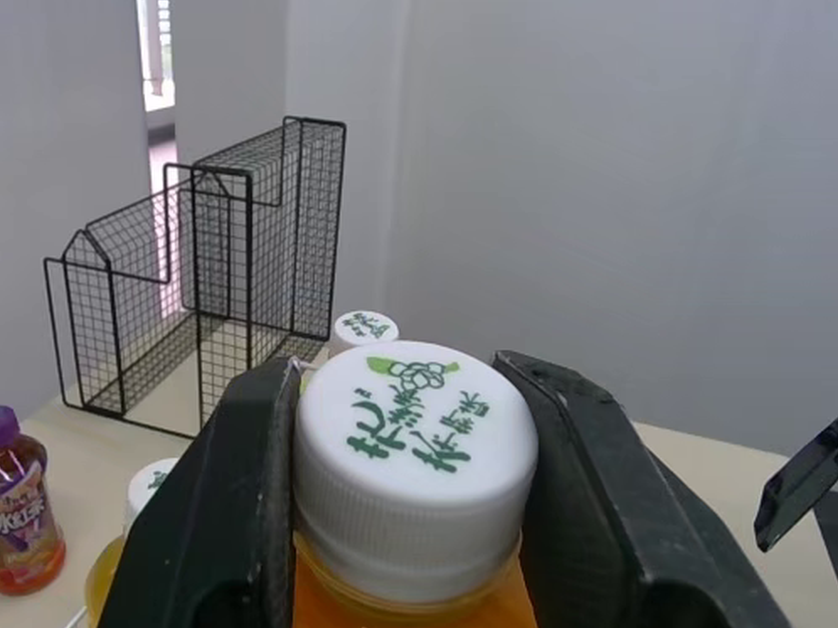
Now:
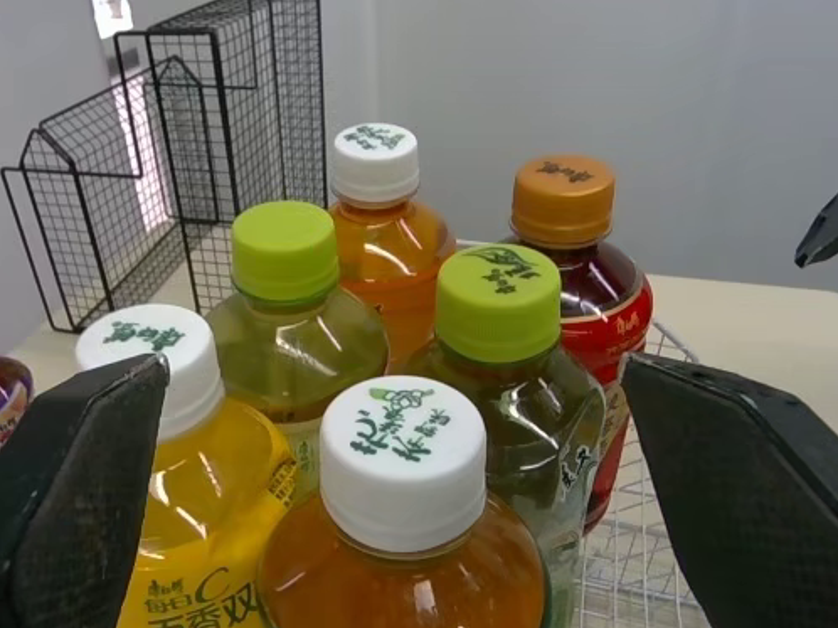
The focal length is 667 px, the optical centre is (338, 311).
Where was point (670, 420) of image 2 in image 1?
on the gripper
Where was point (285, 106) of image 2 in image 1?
[303, 231]
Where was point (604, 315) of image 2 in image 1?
hidden
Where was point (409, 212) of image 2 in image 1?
hidden
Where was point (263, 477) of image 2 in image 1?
hidden
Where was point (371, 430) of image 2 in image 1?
moved
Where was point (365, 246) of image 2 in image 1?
hidden
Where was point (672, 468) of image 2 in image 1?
on the gripper
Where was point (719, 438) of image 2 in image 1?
on the gripper
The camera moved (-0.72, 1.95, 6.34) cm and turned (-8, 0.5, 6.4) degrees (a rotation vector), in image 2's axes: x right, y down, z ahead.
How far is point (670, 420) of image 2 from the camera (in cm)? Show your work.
Same point in image 1: it moves with the camera, so can't triangulate
Depth by eye ≈ 8.8 cm
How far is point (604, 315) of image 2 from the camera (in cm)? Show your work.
Same point in image 1: hidden, so can't triangulate
Depth by eye ≈ 20.1 cm
